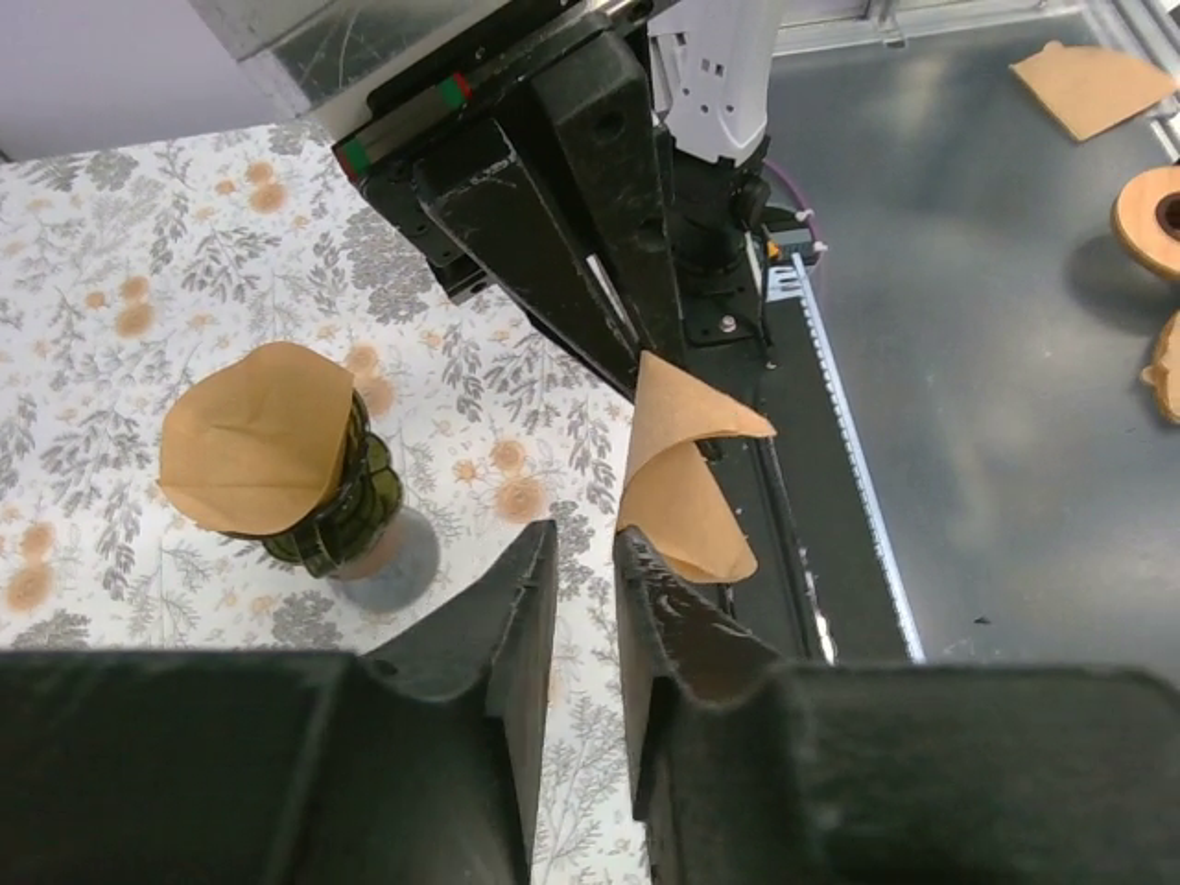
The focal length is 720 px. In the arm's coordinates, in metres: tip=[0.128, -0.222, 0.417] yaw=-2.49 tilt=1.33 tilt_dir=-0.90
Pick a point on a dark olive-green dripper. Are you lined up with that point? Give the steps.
Dark olive-green dripper: pixel (342, 520)
Going straight down, the gripper lands at: (633, 733)
Gap right in the image ≈ -0.157 m
Gap up in the image ≈ 0.094 m
Image right, in the arm's axes = (cos(yaw), sin(yaw)) = (cos(-2.49), sin(-2.49)) = (-0.795, -0.606)
Image up, in the arm's axes = (-sin(yaw), cos(yaw)) = (0.606, -0.795)
Move = gap right * image right + gap up * image up = -0.157 * (-0.795, -0.606) + 0.094 * (0.606, -0.795) = (0.182, 0.020) m
Target = tip + move = (0.128, -0.222) + (0.182, 0.020) = (0.310, -0.202) m
Length of the move = sqrt(0.182^2 + 0.020^2) = 0.183 m
Lined up (within 0.02 m)? 0.183 >= 0.02, so no
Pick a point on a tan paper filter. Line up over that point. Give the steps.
Tan paper filter: pixel (255, 439)
Going straight down, the gripper lands at: (633, 733)
Gap right in the image ≈ -0.212 m
Gap up in the image ≈ 0.142 m
Image right, in the arm's axes = (cos(yaw), sin(yaw)) = (cos(-2.49), sin(-2.49)) = (-0.795, -0.606)
Image up, in the arm's axes = (-sin(yaw), cos(yaw)) = (0.606, -0.795)
Move = gap right * image right + gap up * image up = -0.212 * (-0.795, -0.606) + 0.142 * (0.606, -0.795) = (0.255, 0.016) m
Target = tip + move = (0.128, -0.222) + (0.255, 0.016) = (0.383, -0.206) m
Length of the move = sqrt(0.255^2 + 0.016^2) = 0.256 m
Lined up to begin with (within 0.02 m)? 0.256 >= 0.02, so no
